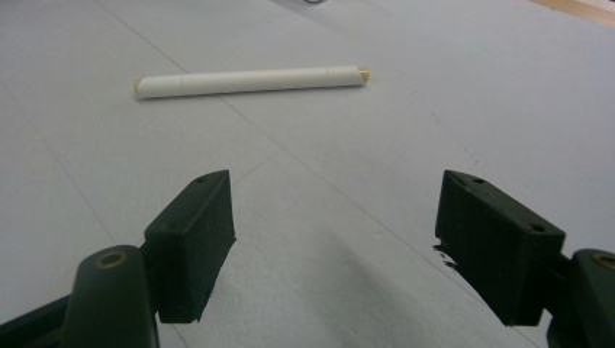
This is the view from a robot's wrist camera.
<question>distance from the spot at (318, 99) to the white stick at (250, 81)? [centimeters] Leave out the unit.</question>
<answer>4.5</answer>
<question>What depth would a depth sensor at the camera report for the white stick at (250, 81)? [centimeters] Leave out the unit.</question>
<answer>20.0</answer>
<question>Which sits closer to the camera, the spot at (417, 157) or the spot at (318, 99), in this frame?</question>
<answer>spot at (417, 157)</answer>
<question>Depth estimate for the spot at (311, 32), please. [centimeters] Leave out the unit.</question>
<answer>25.3</answer>
